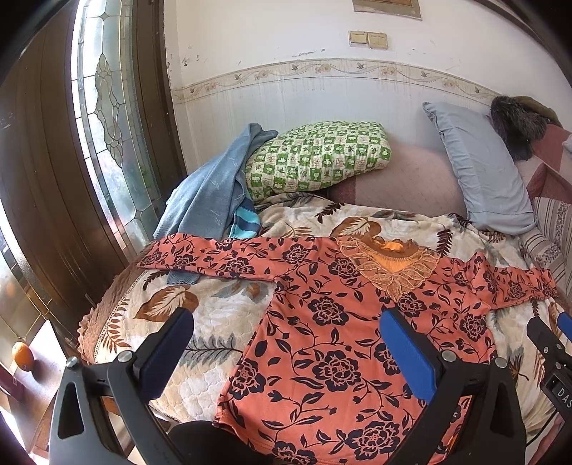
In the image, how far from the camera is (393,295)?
16.29 inches

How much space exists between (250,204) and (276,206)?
88mm

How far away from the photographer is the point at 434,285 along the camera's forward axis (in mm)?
412

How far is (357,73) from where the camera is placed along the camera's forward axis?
0.709 m

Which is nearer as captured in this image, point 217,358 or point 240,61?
point 217,358

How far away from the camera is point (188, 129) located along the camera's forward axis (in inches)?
43.09

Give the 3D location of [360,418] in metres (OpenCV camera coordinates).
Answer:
(0.108, 0.248, 0.231)

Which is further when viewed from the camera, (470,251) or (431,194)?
(431,194)

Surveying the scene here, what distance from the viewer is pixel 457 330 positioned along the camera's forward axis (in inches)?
12.38

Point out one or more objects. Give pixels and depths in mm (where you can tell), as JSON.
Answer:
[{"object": "grey pillow", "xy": [479, 168]}, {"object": "blue garment", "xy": [211, 193], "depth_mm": 642}, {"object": "leaf-patterned blanket", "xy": [222, 315], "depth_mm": 398}, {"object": "green checked pillow", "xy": [315, 157], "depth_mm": 660}, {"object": "glazed door", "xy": [104, 118]}]

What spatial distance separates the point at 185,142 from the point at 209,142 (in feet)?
0.504

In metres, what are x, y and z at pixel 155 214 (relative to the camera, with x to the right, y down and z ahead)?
(-0.696, -0.173, 1.023)

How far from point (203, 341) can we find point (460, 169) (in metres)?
0.913

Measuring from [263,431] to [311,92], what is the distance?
115.1cm

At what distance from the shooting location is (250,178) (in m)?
0.677

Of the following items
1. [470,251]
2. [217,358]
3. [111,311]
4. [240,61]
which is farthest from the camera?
[240,61]

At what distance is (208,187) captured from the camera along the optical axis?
64.4 centimetres

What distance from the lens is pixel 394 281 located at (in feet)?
1.462
